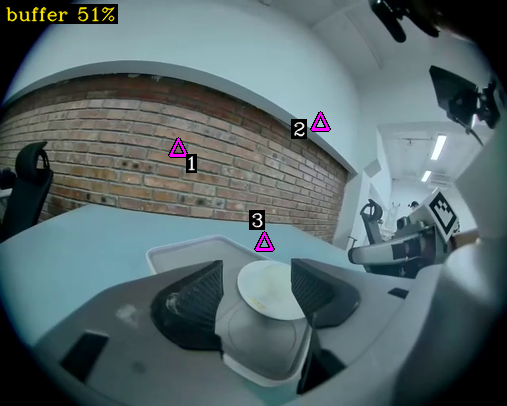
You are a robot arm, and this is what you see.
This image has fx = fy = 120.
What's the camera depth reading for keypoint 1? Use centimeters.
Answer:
~48.1 centimeters
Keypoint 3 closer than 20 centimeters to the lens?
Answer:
no
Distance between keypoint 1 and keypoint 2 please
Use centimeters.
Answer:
~93.0 centimeters
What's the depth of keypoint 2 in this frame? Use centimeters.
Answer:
~71.1 centimeters
